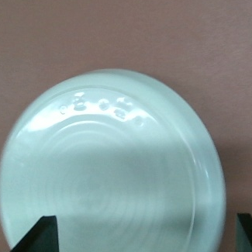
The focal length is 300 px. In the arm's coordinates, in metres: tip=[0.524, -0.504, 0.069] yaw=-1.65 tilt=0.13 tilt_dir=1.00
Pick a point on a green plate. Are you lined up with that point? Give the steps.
Green plate: at (111, 172)
Spot straight below the gripper: (160, 191)
Gap right in the image ≈ -0.036 m
Gap up in the image ≈ 0.014 m
Image right, in the arm's axes = (cos(yaw), sin(yaw)) = (cos(-1.65), sin(-1.65)) = (-0.079, -0.997)
Image up, in the arm's axes = (-sin(yaw), cos(yaw)) = (0.997, -0.079)
Move = gap right × image right + gap up × image up = -0.036 × (-0.079, -0.997) + 0.014 × (0.997, -0.079) = (0.017, 0.035) m
Goal = tip + move = (0.524, -0.504) + (0.017, 0.035) = (0.541, -0.469) m
Length of the move = √(0.017² + 0.035²) = 0.039 m
Lined up (within 0.02 m)? 0.039 ≥ 0.02, so no
